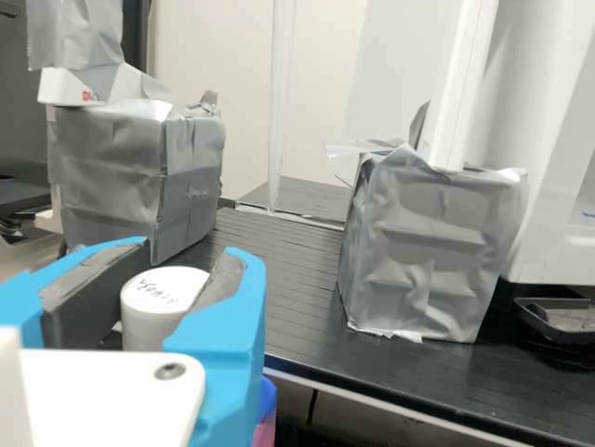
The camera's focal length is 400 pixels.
- Going by depth from the camera, is the spot at (348, 33) the nearer one relative to the spot at (227, 355)?
- no
- Going by depth from the camera, is the spot at (549, 239) the nearer one relative to the spot at (471, 101)?
- no
- Going by depth from the camera, is the spot at (246, 82) the nearer one relative to the spot at (354, 198)?
- no
- If you stretched a string from the spot at (227, 355) straight to the spot at (549, 239), how long would it be, in inches?
- approx. 10.5 inches
- Could you check if the spot at (108, 59) is closer to the camera than 5 inches?
- no
